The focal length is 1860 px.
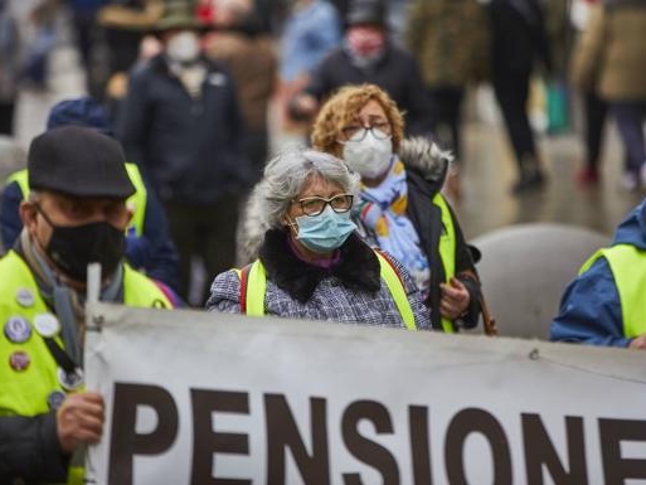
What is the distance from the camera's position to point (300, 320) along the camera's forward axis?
486 centimetres

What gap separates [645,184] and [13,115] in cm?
558

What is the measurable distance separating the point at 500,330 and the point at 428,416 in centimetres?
442

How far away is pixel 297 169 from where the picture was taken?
5795 mm

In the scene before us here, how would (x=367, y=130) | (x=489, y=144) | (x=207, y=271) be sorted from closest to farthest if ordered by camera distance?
(x=367, y=130) → (x=207, y=271) → (x=489, y=144)

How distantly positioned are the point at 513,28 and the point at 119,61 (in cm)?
327

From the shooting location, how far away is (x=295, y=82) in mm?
15505

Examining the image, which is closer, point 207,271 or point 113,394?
point 113,394

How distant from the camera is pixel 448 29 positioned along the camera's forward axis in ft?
49.7

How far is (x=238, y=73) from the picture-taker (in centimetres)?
1401

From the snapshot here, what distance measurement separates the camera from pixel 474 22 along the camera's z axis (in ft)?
50.1

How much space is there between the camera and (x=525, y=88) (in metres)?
15.8

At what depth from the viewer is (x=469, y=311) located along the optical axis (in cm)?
668

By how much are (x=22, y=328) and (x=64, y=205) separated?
1.07 feet

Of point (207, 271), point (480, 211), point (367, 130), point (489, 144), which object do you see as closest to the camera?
point (367, 130)

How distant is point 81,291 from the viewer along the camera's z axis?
15.7 ft

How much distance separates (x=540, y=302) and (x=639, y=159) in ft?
20.8

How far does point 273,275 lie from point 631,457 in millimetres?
1235

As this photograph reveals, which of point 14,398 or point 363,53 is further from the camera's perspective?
point 363,53

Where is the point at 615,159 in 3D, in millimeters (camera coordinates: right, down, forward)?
(2942, -837, 18696)

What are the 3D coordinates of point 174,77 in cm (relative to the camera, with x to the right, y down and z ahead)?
(-84, -93, 1050)

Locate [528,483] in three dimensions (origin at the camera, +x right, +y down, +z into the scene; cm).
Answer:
(54, 63, 490)

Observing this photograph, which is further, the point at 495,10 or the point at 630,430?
the point at 495,10
